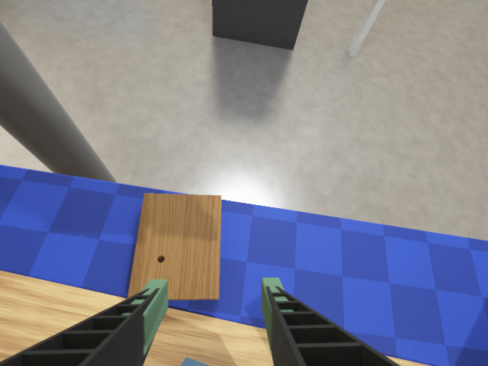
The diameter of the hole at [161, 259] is 0.6 centimeters.
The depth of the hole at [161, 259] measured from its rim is 0.7 centimeters.
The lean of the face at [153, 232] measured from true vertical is 90 degrees.
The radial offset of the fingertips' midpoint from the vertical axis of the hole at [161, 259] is 5.4 centimeters.
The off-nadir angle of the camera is 27 degrees.
